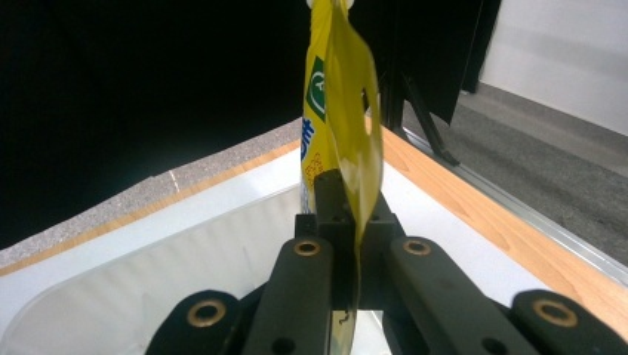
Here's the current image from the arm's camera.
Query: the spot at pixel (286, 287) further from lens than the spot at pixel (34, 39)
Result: no
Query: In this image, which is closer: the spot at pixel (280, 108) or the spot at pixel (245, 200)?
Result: the spot at pixel (245, 200)
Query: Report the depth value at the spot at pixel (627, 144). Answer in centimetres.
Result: 121.7 centimetres
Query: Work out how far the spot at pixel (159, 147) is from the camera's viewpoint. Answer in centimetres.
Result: 113.6 centimetres
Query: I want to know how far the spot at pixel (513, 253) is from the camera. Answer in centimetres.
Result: 30.7 centimetres
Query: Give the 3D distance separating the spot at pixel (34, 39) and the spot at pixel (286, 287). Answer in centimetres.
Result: 108.2 centimetres
